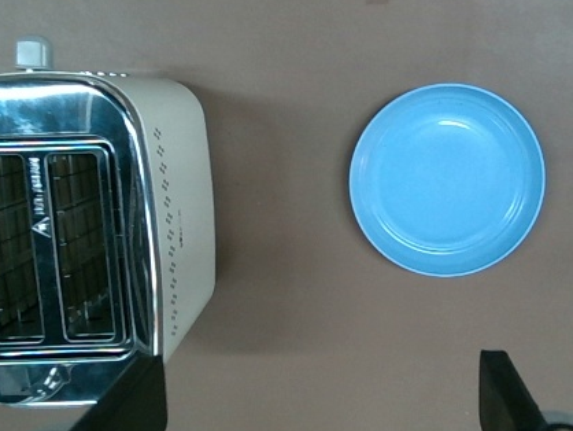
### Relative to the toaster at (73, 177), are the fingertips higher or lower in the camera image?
Lower.

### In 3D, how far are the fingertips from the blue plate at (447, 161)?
40.3 cm.

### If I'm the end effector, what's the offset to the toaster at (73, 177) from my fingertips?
Left 20.2 cm, up 3.2 cm, forward 23.0 cm.

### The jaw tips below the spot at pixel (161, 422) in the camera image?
No.

